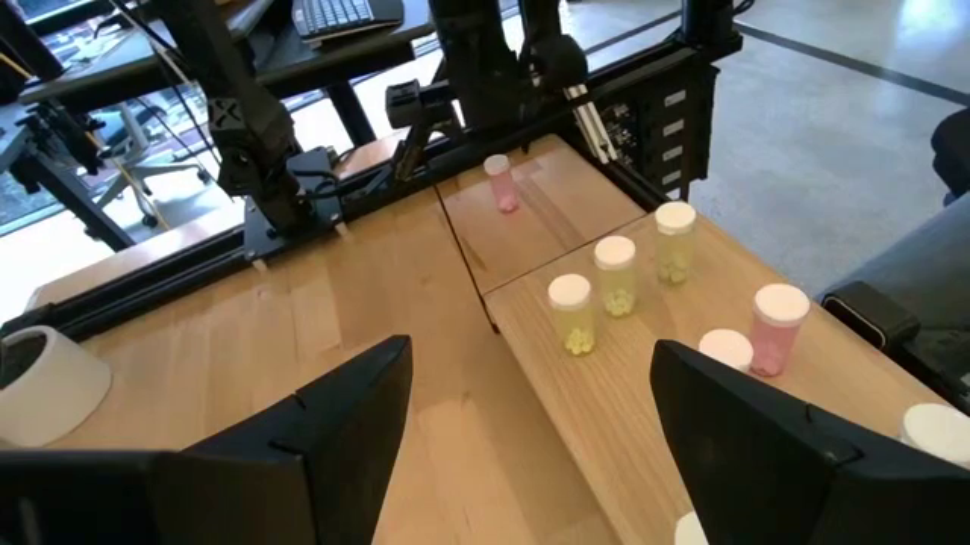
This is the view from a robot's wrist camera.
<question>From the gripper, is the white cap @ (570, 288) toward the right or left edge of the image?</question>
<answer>right</answer>
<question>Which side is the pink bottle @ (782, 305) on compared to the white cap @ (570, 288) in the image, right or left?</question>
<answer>right</answer>
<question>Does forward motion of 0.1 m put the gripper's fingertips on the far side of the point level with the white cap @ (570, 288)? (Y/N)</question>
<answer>N</answer>
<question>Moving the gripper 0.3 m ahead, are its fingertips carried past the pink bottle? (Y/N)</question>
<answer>Y</answer>
